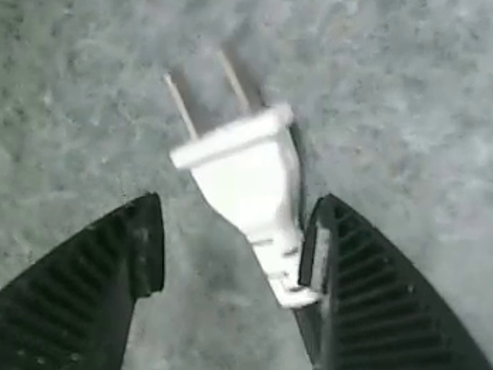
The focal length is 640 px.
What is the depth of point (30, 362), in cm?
8.6
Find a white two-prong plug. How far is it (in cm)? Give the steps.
Location: (242, 163)
Edges: (200, 188), (299, 174)
Size in the image = √((299 − 200)² + (188 − 174)²) = 100 px
Real size ≈ 2.1 cm
Depth = focal length × real size ÷ size in the image = 640 × 2.1 ÷ 100 = 13.4 cm
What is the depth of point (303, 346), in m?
0.131
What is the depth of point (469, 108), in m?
0.112
